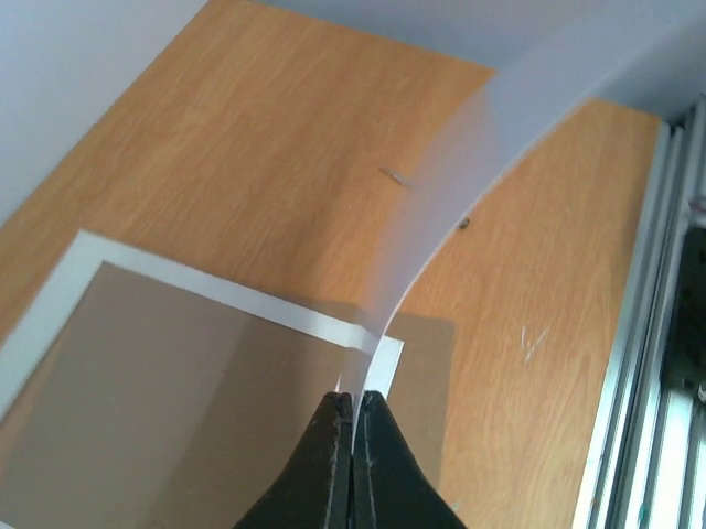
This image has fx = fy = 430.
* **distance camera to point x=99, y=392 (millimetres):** 431
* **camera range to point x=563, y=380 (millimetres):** 424
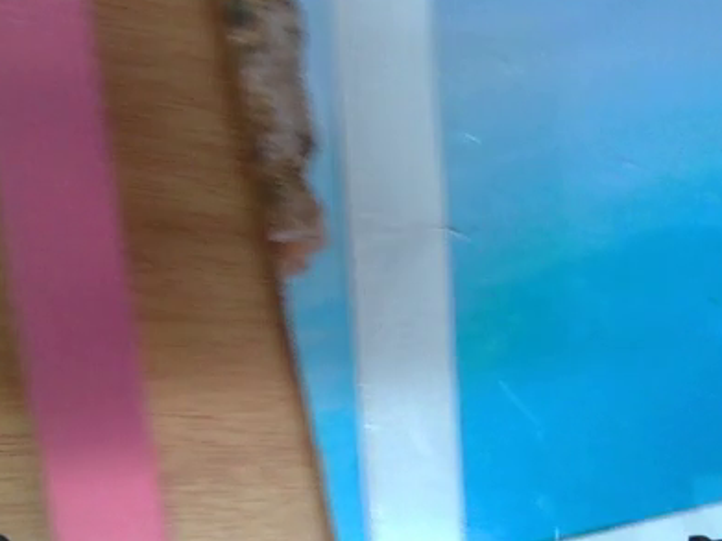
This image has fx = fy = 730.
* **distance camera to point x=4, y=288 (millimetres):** 146
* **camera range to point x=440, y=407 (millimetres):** 175
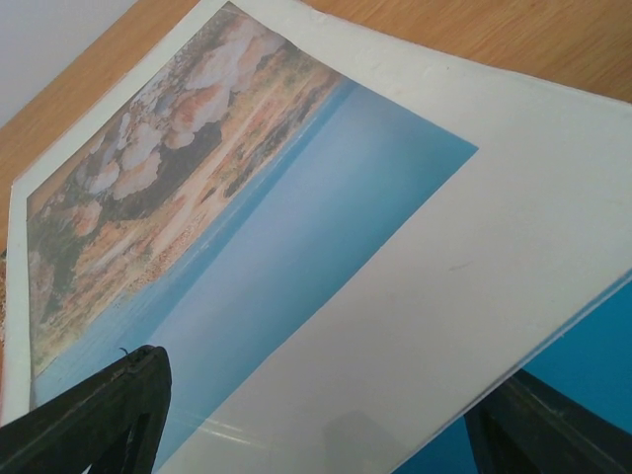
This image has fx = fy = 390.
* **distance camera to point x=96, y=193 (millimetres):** 299
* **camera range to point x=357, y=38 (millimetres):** 234
